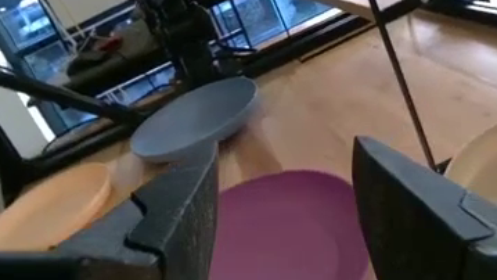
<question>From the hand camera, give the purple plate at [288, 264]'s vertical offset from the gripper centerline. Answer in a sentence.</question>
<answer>In the tool frame, the up-or-down offset from the tool line to the purple plate is 8 inches down.</answer>
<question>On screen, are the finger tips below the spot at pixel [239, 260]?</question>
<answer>No.</answer>
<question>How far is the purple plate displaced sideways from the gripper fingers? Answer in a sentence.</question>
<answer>Seen from the wrist camera, the purple plate is offset from the fingertips by 1 inch to the right.</answer>
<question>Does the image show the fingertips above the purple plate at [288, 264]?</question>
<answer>Yes.</answer>
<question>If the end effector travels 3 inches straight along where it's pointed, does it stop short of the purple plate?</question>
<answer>Yes</answer>
